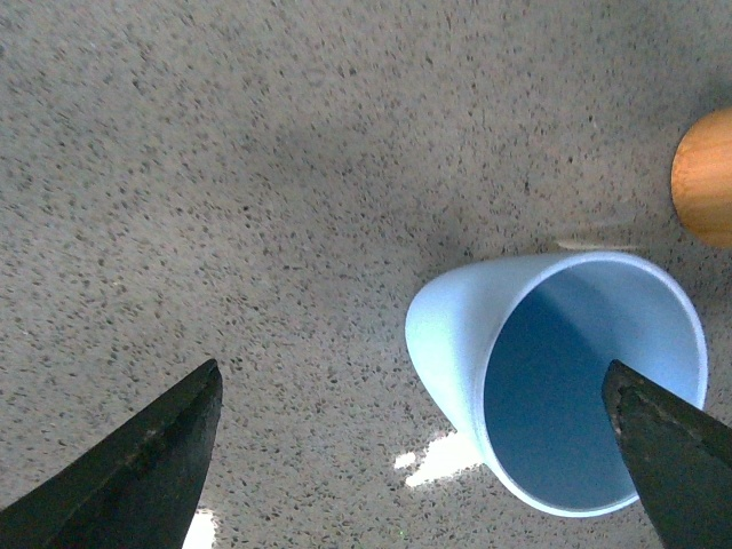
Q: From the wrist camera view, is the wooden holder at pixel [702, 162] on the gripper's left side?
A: no
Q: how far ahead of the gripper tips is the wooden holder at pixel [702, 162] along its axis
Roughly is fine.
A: ~16cm
